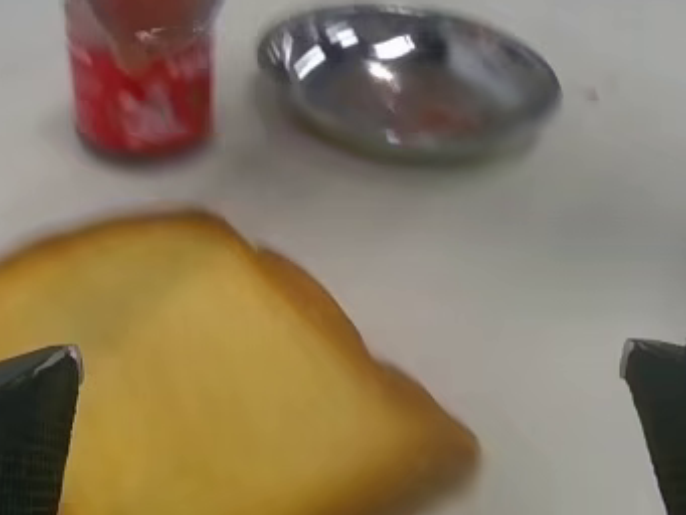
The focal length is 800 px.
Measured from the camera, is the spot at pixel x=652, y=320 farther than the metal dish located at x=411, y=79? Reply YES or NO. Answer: NO.
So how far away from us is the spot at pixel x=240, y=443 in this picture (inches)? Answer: 8.1
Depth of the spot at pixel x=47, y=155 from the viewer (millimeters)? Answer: 326
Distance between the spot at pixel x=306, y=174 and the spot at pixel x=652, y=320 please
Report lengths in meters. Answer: 0.150
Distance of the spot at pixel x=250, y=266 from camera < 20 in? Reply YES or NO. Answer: YES.
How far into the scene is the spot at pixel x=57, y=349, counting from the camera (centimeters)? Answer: 9.8
